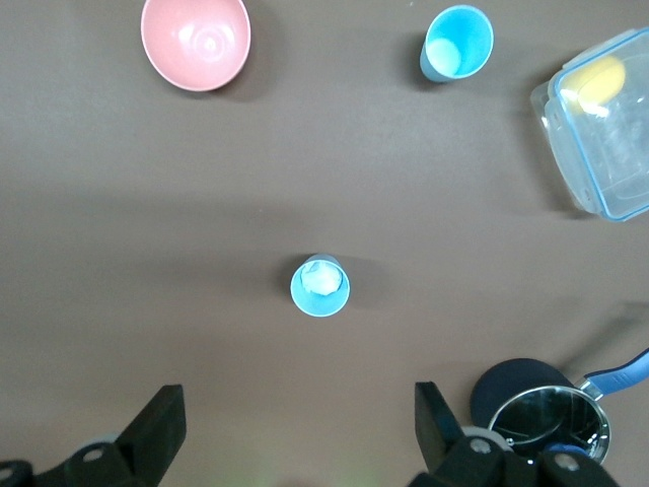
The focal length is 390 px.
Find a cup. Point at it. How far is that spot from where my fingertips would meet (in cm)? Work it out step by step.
Where the fingertips would meet: pixel (301, 388), depth ~ 16.4 cm
Cup: pixel (320, 286), depth ~ 57.1 cm
Forward = object depth - fingertip depth = 57.1 - 16.4 = 40.7 cm
Right of the fingertips ~ 0.2 cm
Down from the fingertips ~ 0.0 cm
Total distance = sqrt(forward**2 + right**2 + down**2) = sqrt(40.7**2 + 0.2**2 + 0.0**2) = 40.7 cm
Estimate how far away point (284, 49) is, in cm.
51.6
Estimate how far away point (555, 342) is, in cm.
59.2
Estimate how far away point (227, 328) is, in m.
0.605
